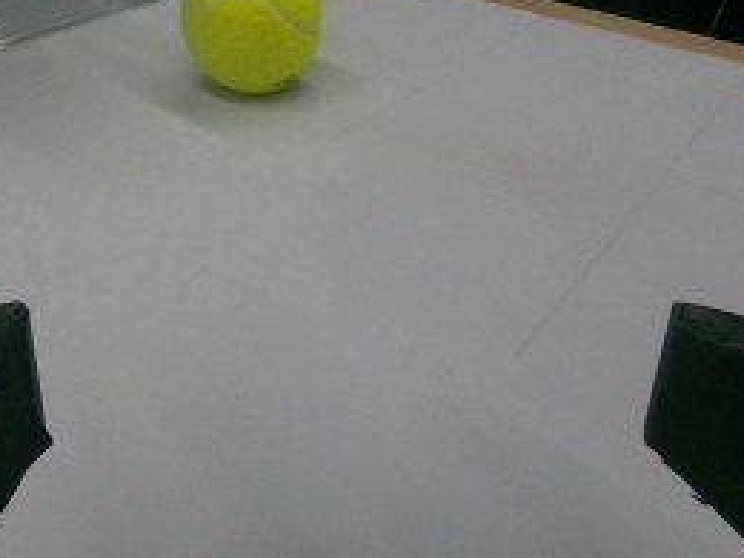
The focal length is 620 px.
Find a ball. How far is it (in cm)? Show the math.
Pixel: (253, 24)
Opposite edges: (181, 28), (321, 28)
Size in pixels = 321 − 181 = 140 px
True size ≈ 6.3 cm
Depth = focal length × true size ÷ size in pixels = 620 × 6.3 ÷ 140 = 27.9 cm
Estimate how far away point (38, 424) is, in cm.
8.8
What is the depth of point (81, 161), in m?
0.257
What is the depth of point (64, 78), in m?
0.317
